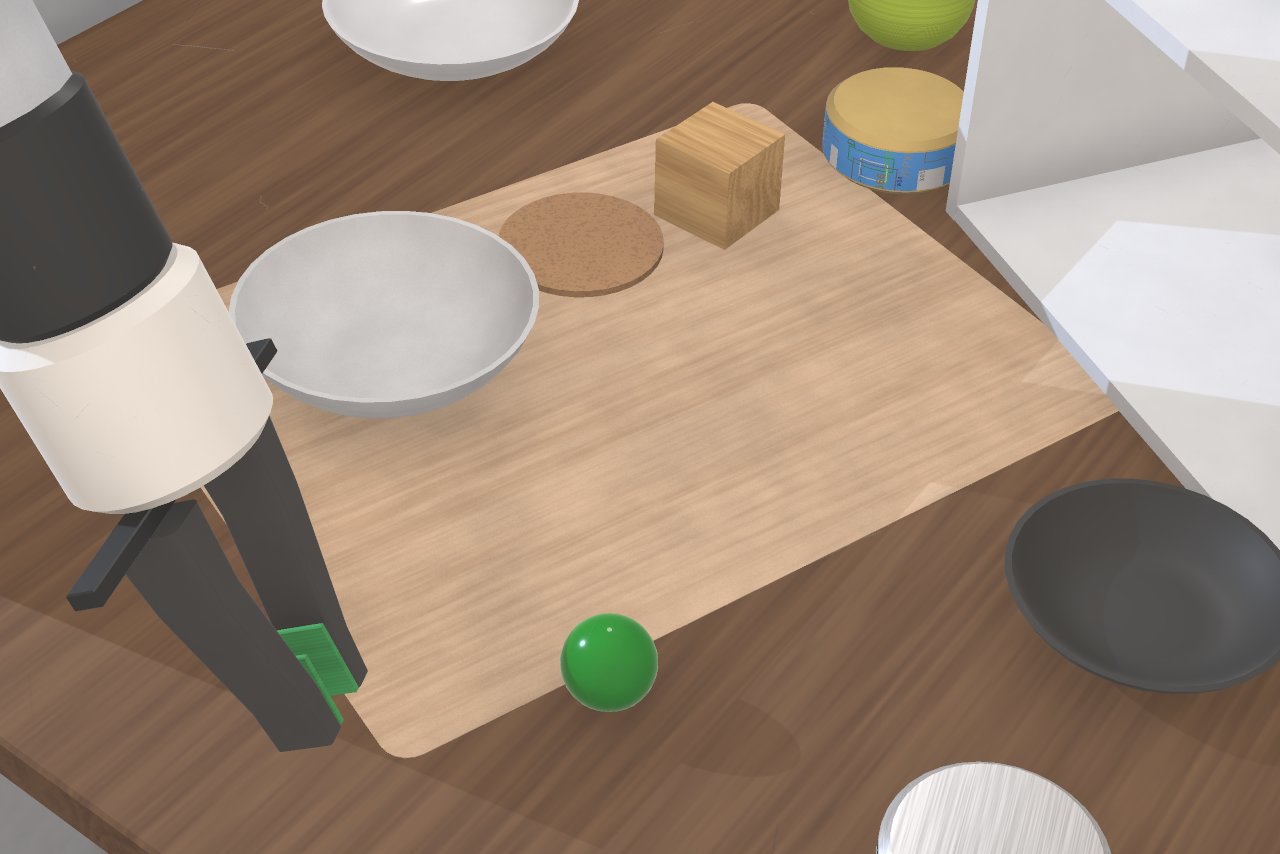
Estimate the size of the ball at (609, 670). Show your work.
Physical span ≈ 3.9 cm
Edge pixels: (609, 613), (609, 711)
Span in the image = 711 - 613 = 98 px
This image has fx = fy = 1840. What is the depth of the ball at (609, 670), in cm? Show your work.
Depth = focal length × physical span / span in the image = 1840 × 3.9 / 98 = 73.2 cm
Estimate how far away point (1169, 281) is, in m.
0.960
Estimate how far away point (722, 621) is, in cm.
79.3
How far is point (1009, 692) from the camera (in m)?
0.766
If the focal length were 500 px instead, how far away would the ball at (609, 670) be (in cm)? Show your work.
Depth = focal length × physical span / span in the image = 500 × 3.9 / 98 = 19.9 cm
